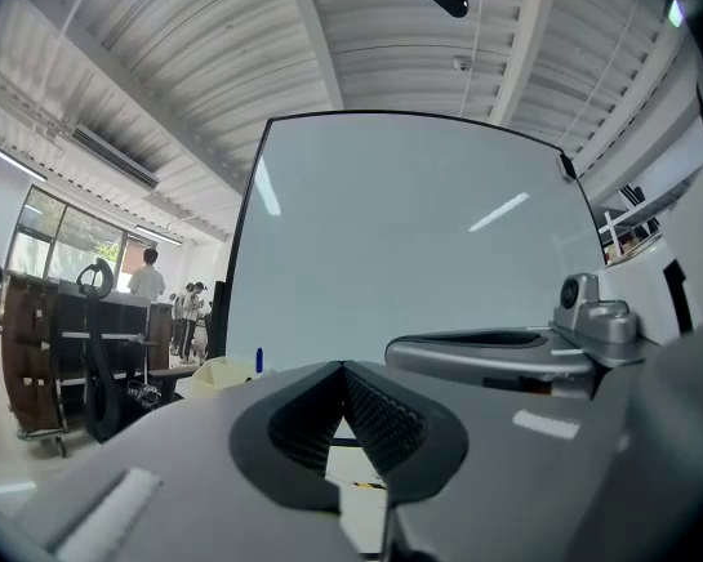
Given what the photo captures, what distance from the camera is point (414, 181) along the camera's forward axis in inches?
16.96

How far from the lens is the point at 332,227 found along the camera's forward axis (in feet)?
1.35

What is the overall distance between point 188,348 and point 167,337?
2.13 m

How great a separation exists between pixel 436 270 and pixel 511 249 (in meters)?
0.21

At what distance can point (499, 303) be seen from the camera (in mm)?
368

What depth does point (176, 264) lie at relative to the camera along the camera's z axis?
3.27 metres

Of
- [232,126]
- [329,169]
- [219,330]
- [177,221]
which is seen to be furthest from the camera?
[177,221]

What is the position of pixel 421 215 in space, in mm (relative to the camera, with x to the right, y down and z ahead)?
(157, -144, 411)

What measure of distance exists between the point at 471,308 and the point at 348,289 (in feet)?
0.84

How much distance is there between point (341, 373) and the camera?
0.341 feet

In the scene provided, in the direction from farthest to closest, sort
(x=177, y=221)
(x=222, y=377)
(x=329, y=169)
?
(x=177, y=221) > (x=329, y=169) > (x=222, y=377)

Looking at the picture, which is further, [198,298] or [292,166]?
[198,298]

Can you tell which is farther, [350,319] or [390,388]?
[350,319]

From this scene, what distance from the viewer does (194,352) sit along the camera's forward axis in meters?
2.71

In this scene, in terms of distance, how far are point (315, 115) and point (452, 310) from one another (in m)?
0.68

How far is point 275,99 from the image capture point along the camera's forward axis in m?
1.26

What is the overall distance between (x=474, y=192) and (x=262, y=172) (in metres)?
0.56

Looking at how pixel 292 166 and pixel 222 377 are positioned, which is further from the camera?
pixel 292 166

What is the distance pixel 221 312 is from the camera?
1.239 feet

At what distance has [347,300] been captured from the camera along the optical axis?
38.1 centimetres

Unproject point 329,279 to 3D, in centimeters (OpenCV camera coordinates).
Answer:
(-4.4, -0.4, 39.0)

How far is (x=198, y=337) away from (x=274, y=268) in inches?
141.80

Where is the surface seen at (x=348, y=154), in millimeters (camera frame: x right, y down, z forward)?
(-3, -335, 455)
